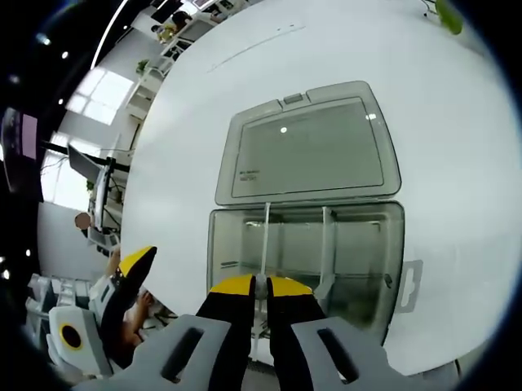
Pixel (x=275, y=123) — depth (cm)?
Roughly 16.9cm from the viewpoint.
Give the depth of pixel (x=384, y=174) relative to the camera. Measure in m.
Approximately 0.100m.
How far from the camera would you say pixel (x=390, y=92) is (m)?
Looks like 0.125m.
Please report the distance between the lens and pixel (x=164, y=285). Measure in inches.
The depth is 10.9in.
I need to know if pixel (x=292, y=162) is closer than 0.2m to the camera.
yes
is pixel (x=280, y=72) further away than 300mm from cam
no
